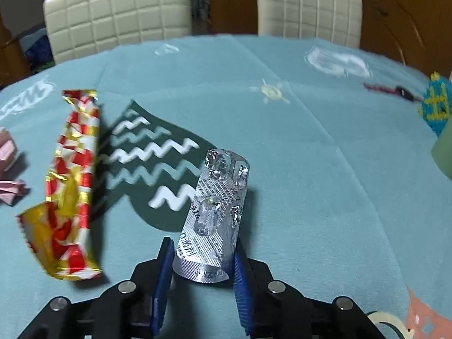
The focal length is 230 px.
Operator: The arm sets a ruler down so it separates the silver blister pack from the red-and-gold wrapper. Which side of the ruler is the silver blister pack on in the image, right or left?
Robot: Right
Operator: Which side edge of the image is the red-and-gold wrapper close to, right or left?
Robot: Left
